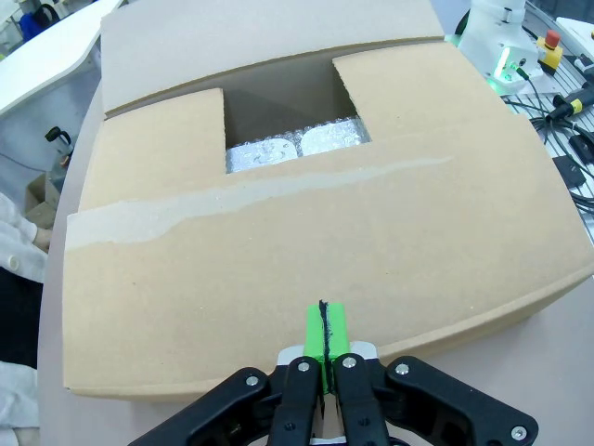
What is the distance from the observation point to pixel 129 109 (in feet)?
0.892

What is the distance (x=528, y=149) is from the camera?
0.189m

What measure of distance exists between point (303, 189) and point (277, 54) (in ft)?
0.499

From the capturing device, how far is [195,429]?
7.7 cm

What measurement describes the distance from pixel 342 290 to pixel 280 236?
4.3 cm

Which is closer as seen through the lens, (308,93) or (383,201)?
(383,201)

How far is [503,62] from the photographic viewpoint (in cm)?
52.9

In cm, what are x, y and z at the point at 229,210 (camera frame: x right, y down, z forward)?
(-3.7, -1.0, 18.7)

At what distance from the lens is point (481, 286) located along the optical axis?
160 millimetres

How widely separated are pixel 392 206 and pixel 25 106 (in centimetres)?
140.6

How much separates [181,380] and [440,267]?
0.147 m

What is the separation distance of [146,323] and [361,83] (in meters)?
0.231

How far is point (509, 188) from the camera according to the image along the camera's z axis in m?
0.179

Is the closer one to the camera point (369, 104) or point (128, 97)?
point (369, 104)

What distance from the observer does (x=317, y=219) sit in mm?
180

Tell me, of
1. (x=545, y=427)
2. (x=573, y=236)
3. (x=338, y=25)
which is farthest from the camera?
(x=338, y=25)

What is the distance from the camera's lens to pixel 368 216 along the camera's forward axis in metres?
0.179

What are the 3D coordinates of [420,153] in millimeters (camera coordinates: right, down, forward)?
(78, -46, 196)

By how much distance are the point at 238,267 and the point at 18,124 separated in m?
1.473

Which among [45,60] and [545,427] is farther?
[45,60]

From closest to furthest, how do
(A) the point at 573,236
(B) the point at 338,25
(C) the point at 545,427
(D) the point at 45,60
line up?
(A) the point at 573,236
(C) the point at 545,427
(B) the point at 338,25
(D) the point at 45,60

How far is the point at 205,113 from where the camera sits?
252mm

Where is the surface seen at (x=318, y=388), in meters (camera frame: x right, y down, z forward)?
(0.007, 0.048, 0.094)
